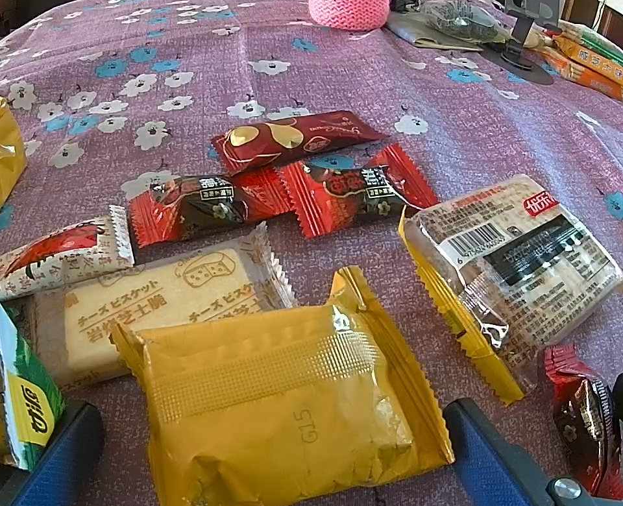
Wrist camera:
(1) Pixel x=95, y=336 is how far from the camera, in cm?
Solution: 11.2
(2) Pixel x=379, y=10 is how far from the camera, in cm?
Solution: 31.9
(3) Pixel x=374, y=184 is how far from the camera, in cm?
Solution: 16.9
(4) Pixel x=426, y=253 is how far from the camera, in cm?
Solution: 14.2
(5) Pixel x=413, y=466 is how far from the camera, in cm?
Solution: 8.8
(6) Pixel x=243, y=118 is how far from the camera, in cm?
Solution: 21.0
